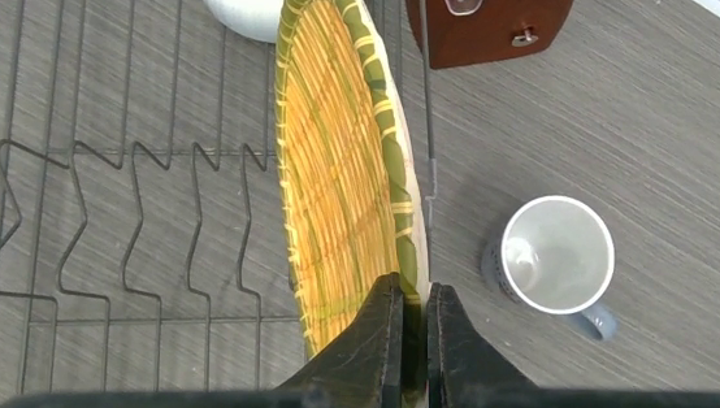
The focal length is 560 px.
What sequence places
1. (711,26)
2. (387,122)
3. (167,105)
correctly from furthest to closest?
(711,26), (167,105), (387,122)

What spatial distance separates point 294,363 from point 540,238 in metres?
0.186

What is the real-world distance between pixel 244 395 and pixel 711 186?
1.562 ft

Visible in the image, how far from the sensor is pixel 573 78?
0.431 metres

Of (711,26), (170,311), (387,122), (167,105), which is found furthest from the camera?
(711,26)

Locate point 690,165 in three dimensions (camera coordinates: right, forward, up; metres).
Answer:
(0.263, 0.418, 0.031)

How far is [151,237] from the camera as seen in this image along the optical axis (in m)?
0.396

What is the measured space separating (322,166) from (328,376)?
0.485 ft

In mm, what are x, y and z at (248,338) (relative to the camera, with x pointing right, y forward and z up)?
(-73, 383, -90)

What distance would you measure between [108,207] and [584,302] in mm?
314

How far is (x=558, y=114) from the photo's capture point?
42.4 centimetres

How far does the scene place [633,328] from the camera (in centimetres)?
39.1

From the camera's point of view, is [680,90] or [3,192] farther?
[680,90]

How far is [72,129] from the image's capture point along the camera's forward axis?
406 millimetres

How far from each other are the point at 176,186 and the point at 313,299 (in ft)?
0.631

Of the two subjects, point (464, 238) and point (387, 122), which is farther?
point (464, 238)

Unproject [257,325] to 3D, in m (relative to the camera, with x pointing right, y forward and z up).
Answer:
(-0.066, 0.381, -0.081)

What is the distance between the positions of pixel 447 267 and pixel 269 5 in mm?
208

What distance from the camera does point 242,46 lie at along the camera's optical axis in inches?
16.79

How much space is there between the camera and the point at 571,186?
0.412 metres

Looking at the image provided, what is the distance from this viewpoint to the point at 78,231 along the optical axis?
0.390 m

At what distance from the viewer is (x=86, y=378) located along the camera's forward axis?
1.232ft

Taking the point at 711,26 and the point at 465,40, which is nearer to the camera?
the point at 465,40
